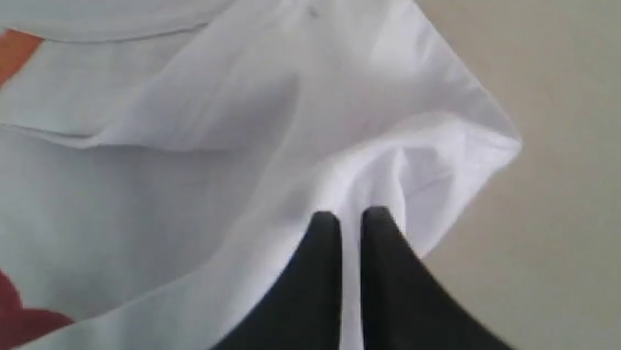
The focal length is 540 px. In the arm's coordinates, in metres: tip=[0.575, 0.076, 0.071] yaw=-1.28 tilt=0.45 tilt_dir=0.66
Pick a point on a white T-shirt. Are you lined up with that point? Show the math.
White T-shirt: at (215, 101)
Spot straight below the gripper: (382, 217)
Error right in the picture ≈ -0.057 m
Error up in the picture ≈ 0.038 m
Picture right, in the arm's axes = (cos(yaw), sin(yaw)) = (cos(-1.28), sin(-1.28)) = (0.287, -0.958)
Picture up, in the arm's axes = (-sin(yaw), cos(yaw)) = (0.958, 0.287)
Move = error right × picture right + error up × picture up = -0.057 × (0.287, -0.958) + 0.038 × (0.958, 0.287) = (0.020, 0.066) m
Target = tip + move = (0.575, 0.076) + (0.020, 0.066) = (0.595, 0.142) m
Length of the move = √(0.020² + 0.066²) = 0.069 m
Lined up (within 0.02 m)? 0.069 ≥ 0.02, so no
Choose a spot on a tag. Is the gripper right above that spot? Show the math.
Tag: at (18, 46)
Spot straight below the gripper: (382, 217)
Error right in the picture ≈ -0.136 m
Error up in the picture ≈ 0.057 m
Picture right, in the arm's axes = (cos(yaw), sin(yaw)) = (cos(-1.28), sin(-1.28)) = (0.287, -0.958)
Picture up, in the arm's axes = (-sin(yaw), cos(yaw)) = (0.958, 0.287)
Move = error right × picture right + error up × picture up = -0.136 × (0.287, -0.958) + 0.057 × (0.958, 0.287) = (0.016, 0.147) m
Target = tip + move = (0.575, 0.076) + (0.016, 0.147) = (0.591, 0.223) m
Length of the move = √(0.016² + 0.147²) = 0.148 m
Lined up (within 0.02 m)? 0.148 ≥ 0.02, so no
